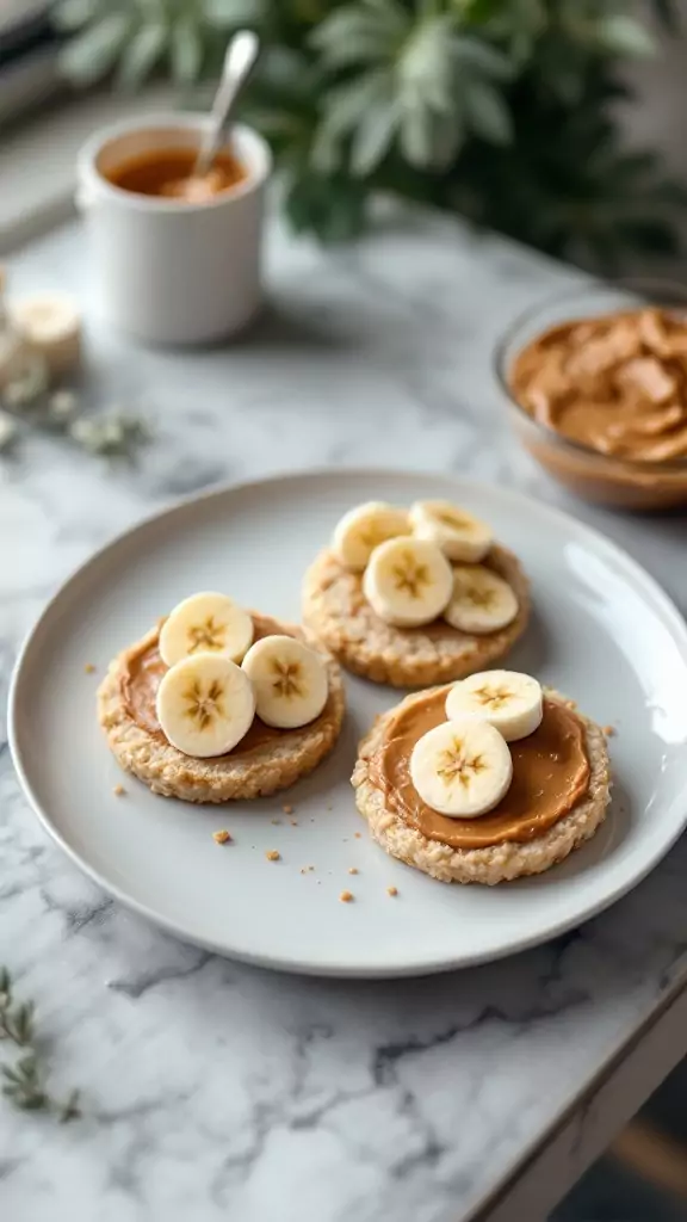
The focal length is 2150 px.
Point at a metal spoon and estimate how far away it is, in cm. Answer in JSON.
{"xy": [227, 96], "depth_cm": 91.0}
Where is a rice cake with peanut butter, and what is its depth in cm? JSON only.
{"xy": [520, 816], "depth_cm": 69.9}
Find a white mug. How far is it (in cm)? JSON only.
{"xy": [173, 236], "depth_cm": 88.7}
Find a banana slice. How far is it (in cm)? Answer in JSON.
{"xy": [205, 705], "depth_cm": 71.9}
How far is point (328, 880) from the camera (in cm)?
70.3
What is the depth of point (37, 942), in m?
0.696
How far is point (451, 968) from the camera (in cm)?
66.8
